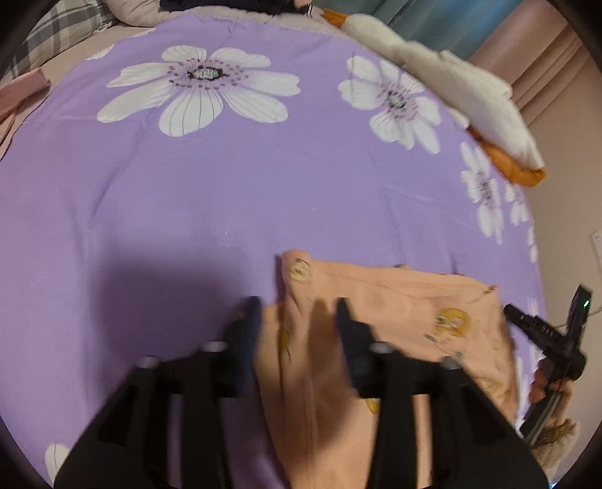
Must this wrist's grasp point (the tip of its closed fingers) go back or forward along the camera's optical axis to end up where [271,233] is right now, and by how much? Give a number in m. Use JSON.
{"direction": "forward", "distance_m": 0.022}

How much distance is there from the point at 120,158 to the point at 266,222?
0.124 m

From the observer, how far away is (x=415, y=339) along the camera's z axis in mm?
154

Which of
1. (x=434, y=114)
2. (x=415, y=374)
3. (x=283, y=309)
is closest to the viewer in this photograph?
(x=415, y=374)

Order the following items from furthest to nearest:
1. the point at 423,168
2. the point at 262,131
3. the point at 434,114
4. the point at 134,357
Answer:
the point at 434,114 → the point at 423,168 → the point at 262,131 → the point at 134,357

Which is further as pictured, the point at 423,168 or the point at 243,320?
the point at 423,168

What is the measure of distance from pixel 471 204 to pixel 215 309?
1.459 ft

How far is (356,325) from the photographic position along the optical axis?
9.5cm

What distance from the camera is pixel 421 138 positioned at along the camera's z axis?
0.334 meters

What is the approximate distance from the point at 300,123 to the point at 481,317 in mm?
313

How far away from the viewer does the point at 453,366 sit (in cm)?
6.2

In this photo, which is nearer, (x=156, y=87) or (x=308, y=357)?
(x=308, y=357)

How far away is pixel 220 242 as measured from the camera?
0.134 meters

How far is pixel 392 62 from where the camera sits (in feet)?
1.622

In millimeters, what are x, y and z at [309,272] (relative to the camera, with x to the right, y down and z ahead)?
(5, 16, 140)

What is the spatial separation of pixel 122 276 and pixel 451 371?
0.158 meters

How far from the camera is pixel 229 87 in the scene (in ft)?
0.684

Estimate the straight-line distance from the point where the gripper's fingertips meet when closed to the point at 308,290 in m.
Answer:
0.010

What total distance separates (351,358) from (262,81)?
1.015 feet

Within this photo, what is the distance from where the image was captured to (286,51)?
0.294 m

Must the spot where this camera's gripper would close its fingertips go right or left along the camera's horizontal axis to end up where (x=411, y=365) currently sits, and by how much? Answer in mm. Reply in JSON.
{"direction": "right", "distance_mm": 39}

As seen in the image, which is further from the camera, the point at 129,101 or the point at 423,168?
the point at 423,168

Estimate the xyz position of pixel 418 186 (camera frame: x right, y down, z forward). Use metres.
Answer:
(0.156, -0.080, 0.273)

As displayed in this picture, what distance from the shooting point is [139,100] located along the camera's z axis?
148 mm

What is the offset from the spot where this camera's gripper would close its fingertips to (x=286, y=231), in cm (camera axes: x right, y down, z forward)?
(-1.0, -4.5, 2.7)

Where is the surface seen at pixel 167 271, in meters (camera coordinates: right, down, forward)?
(-0.074, 0.014, 0.112)
